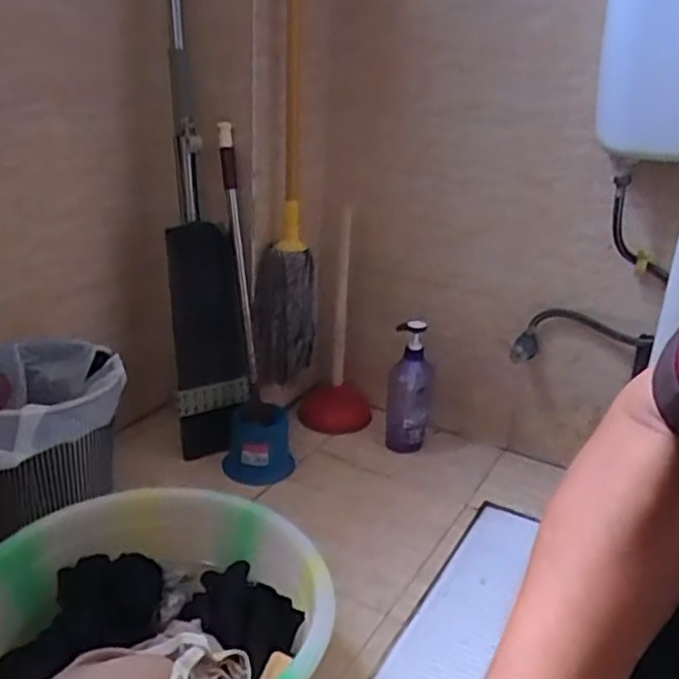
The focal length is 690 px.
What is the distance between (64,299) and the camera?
3.624ft

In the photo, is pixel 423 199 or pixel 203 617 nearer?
pixel 203 617

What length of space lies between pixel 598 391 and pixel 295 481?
0.56 meters

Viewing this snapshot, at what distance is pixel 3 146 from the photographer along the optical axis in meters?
0.98

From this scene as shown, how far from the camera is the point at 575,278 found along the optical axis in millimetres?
1162

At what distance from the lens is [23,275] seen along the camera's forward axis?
102.2 centimetres

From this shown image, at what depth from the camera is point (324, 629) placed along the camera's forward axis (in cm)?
68.3

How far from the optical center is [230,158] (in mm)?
1141

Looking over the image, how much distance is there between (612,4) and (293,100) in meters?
0.52

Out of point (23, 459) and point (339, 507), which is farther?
point (339, 507)

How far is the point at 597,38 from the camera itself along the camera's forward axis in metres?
1.04

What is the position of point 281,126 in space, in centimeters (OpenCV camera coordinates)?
(-10.1, -37.1, 119.5)

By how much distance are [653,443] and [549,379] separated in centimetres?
89.8

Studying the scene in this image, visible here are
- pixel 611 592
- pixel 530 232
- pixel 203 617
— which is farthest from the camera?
pixel 530 232

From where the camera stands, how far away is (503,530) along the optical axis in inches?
42.99

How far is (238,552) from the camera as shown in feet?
2.80

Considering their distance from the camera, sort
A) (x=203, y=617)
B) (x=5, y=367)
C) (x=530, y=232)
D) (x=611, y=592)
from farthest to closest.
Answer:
(x=530, y=232) > (x=5, y=367) > (x=203, y=617) > (x=611, y=592)

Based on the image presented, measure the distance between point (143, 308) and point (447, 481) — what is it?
63.0cm

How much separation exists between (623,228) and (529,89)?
280 millimetres

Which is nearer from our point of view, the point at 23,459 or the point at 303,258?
the point at 23,459

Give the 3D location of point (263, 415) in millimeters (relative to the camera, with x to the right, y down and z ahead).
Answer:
(-138, 138, 1247)

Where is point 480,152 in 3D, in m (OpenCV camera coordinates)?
(0.242, -0.320, 1.171)

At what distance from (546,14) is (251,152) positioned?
512 mm
